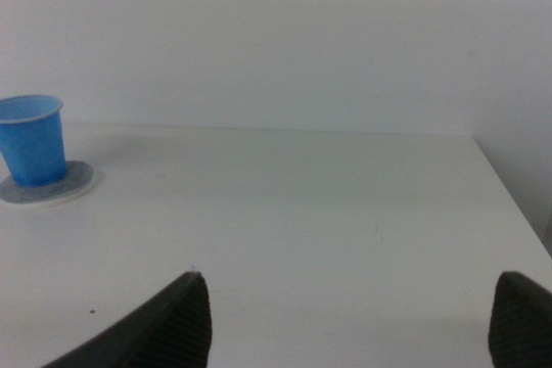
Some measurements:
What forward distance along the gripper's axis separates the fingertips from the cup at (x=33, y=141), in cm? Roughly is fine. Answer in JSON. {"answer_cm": 33}
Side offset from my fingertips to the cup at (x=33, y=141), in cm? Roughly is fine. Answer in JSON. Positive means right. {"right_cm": -29}
